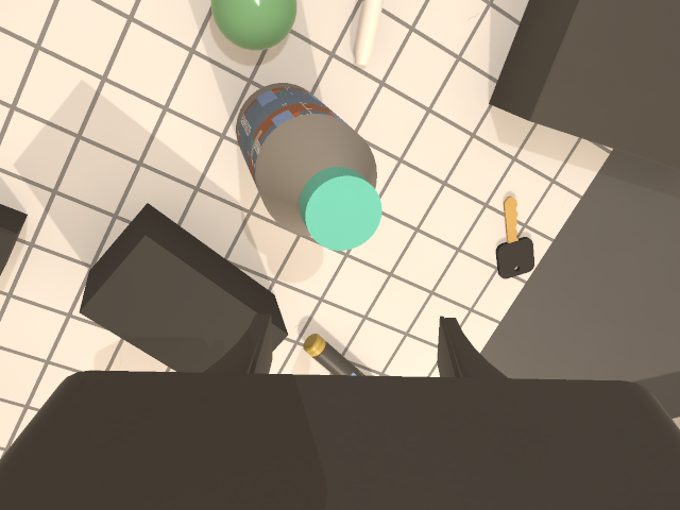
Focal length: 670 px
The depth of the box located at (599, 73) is 36.2 cm.
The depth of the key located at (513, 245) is 45.1 cm.
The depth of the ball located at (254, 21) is 32.0 cm.
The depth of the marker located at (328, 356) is 43.7 cm.
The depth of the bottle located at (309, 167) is 26.7 cm.
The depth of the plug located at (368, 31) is 36.6 cm.
